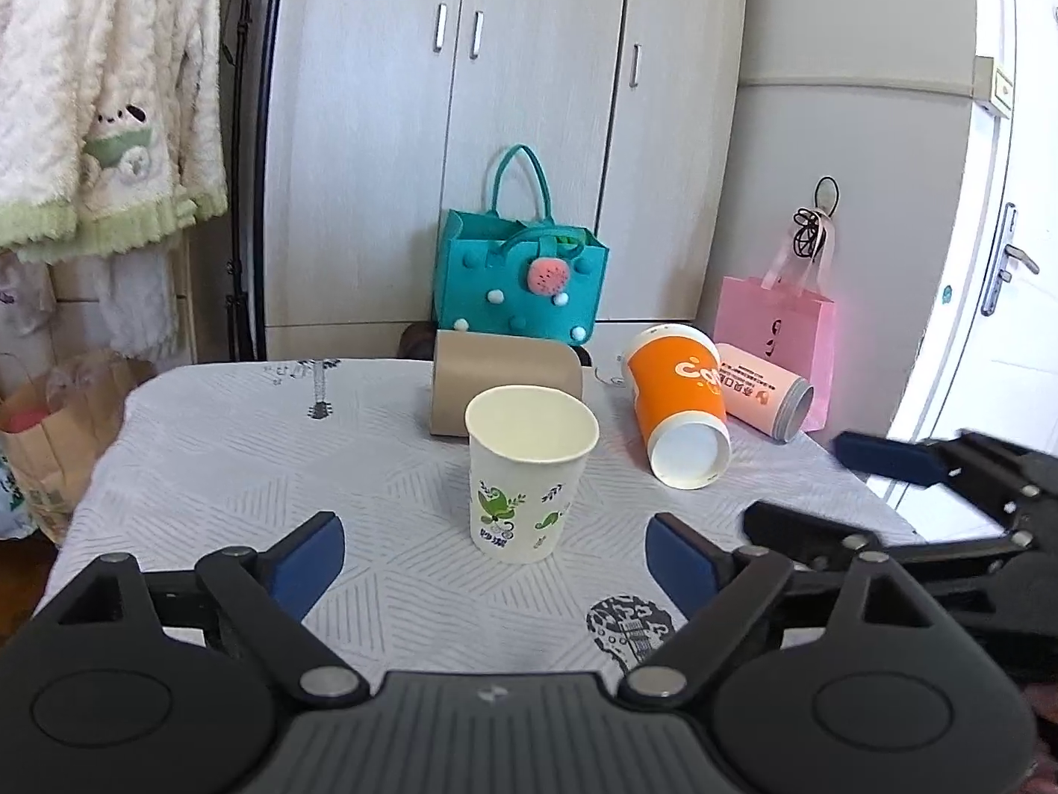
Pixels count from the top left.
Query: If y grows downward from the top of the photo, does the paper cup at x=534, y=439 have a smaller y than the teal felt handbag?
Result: No
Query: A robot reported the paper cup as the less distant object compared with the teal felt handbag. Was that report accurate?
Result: Yes
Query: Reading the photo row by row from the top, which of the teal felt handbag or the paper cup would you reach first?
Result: The teal felt handbag
